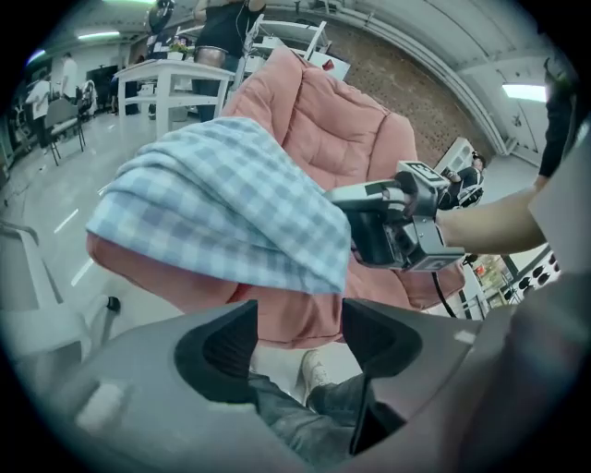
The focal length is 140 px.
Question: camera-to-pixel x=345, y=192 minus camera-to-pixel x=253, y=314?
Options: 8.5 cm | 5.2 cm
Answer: 8.5 cm

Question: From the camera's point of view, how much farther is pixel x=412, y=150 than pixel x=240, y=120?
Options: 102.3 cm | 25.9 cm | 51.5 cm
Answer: 25.9 cm

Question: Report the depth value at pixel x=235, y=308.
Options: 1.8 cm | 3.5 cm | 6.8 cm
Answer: 6.8 cm

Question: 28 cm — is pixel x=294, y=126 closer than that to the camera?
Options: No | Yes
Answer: No

